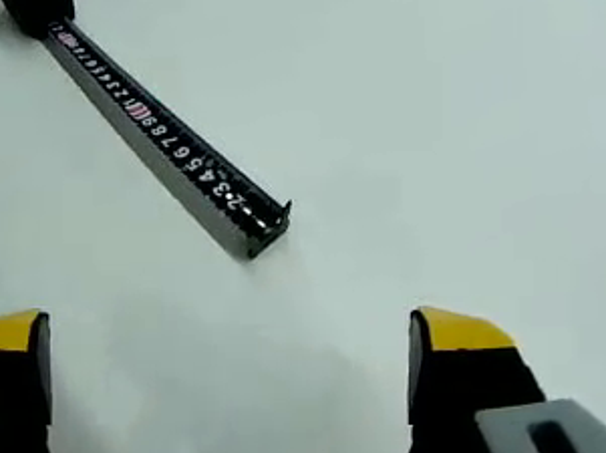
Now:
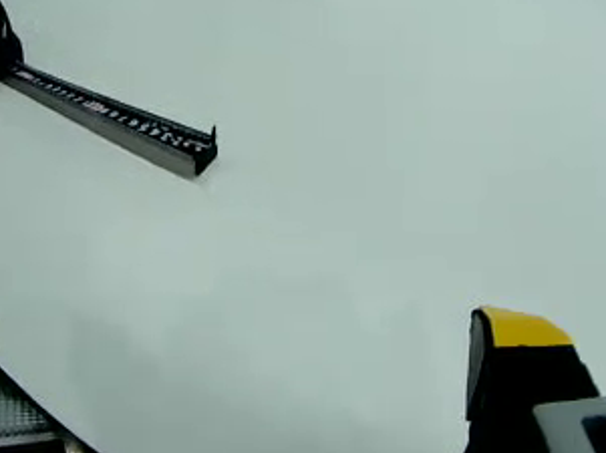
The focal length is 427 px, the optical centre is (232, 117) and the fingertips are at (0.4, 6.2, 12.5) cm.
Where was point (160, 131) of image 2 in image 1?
[214, 177]
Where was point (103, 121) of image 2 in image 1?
[144, 139]
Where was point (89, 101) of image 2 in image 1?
[134, 100]
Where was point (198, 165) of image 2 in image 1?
[254, 246]
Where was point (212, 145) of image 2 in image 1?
[280, 222]
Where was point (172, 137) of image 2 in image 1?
[229, 192]
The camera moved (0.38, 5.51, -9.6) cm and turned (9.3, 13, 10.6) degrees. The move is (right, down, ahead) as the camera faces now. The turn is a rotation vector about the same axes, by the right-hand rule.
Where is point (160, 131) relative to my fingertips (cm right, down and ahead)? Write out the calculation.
Match in image 1: (214, 177)
Lens distortion: small
Corrected for the turn = (214, 177) rotated by (-9.3, -13, -10.6) degrees = (131, 265)
Parallax in y = 265 - 131 = 134 px
Pixels from centre = 265 - 117 = 148 px
Depth = (focal length * move down - pixels from centre * move ahead) / parallax = (427 * 5.51 - 148 * (-9.6)) / 134 = (2352.77 - (-1420.8)) / 134 = 3773.57 / 134 = 28.2 cm
Right of the camera = (x - centre x) * depth / focal length = (160 - 232) * 28.2 / 427 = -4.8 cm
Down from the camera = (y - centre y) * depth / focal length = (131 - 117) * 28.2 / 427 = 0.9 cm
From the fingertips = (right, down, depth) - fingertips = (-4.8, 0.9, 28.2) - (0.4, 6.2, 12.5) = (-5.2, -5.3, 15.7) cm
Between the fingers? no
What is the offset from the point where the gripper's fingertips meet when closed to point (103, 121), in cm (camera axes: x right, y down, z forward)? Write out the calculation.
Match in image 1: (144, 139)
Lens distortion: small
Corrected for the turn = (144, 139) rotated by (-9.3, -13, -10.6) degrees = (46, 241)
Parallax in y = 241 - 121 = 120 px
Pixels from centre = 241 - 117 = 124 px
Depth = (focal length * move down - pixels from centre * move ahead) / parallax = (427 * 5.51 - 124 * (-9.6)) / 120 = (2352.77 - (-1190.4)) / 120 = 3543.17 / 120 = 29.5 cm
Right of the camera ≈ -9.2 cm
Down from the camera ≈ 0.3 cm
From the fingertips = (right, down, depth) - fingertips = (-9.2, 0.3, 29.5) - (0.4, 6.2, 12.5) = (-9.6, -5.9, 17.0) cm
Between the fingers? no
